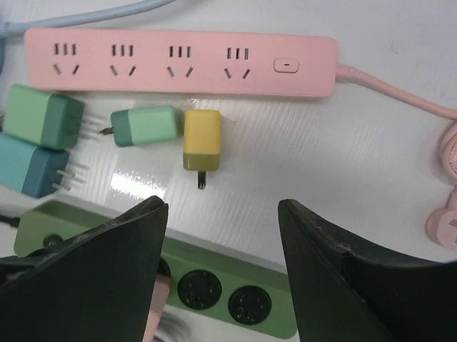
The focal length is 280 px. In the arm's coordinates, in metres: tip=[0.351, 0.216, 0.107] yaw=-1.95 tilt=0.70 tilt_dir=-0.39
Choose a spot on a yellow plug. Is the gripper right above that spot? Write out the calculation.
Yellow plug: pixel (202, 124)
Spot straight below the gripper: (222, 171)
Gap right in the picture ~ -0.014 m
Gap up in the picture ~ 0.042 m
Picture right, in the arm's axes = (cos(yaw), sin(yaw)) = (cos(-1.95), sin(-1.95)) = (-0.370, -0.929)
Picture up, in the arm's axes = (-sin(yaw), cos(yaw)) = (0.929, -0.370)
Move = gap right * picture right + gap up * picture up = -0.014 * (-0.370, -0.929) + 0.042 * (0.929, -0.370) = (0.044, -0.003) m
Target = tip + move = (0.351, 0.216) + (0.044, -0.003) = (0.395, 0.213) m
Length of the move = sqrt(0.044**2 + (-0.003)**2) = 0.044 m
Lined up (within 0.02 m)? 0.044 >= 0.02, so no
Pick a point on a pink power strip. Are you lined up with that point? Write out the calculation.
Pink power strip: pixel (67, 58)
Spot straight below the gripper: (222, 171)
Gap right in the picture ~ -0.113 m
Gap up in the picture ~ 0.089 m
Picture right, in the arm's axes = (cos(yaw), sin(yaw)) = (cos(-1.95), sin(-1.95)) = (-0.370, -0.929)
Picture up, in the arm's axes = (-sin(yaw), cos(yaw)) = (0.929, -0.370)
Move = gap right * picture right + gap up * picture up = -0.113 * (-0.370, -0.929) + 0.089 * (0.929, -0.370) = (0.124, 0.072) m
Target = tip + move = (0.351, 0.216) + (0.124, 0.072) = (0.475, 0.288) m
Length of the move = sqrt(0.124**2 + 0.072**2) = 0.143 m
Lined up (within 0.02 m)? 0.143 >= 0.02, so no
